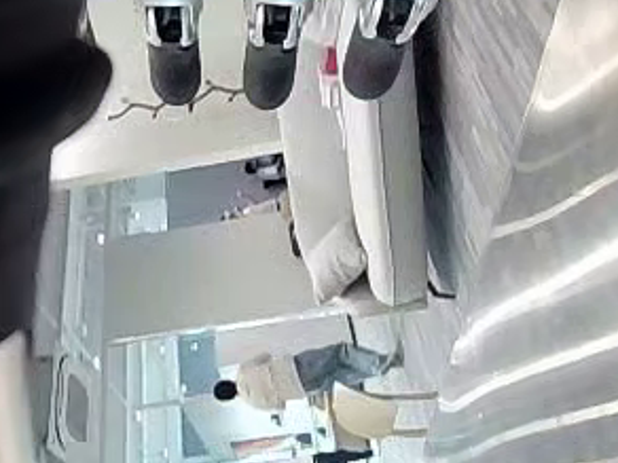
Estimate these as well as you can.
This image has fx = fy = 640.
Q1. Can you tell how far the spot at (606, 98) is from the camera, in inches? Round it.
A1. 12

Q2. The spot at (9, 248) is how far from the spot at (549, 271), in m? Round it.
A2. 0.34

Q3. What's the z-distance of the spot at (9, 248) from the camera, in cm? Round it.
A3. 6

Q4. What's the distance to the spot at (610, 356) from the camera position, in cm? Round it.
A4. 32

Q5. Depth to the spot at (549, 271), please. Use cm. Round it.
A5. 37

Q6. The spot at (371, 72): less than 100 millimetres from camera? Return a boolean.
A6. False

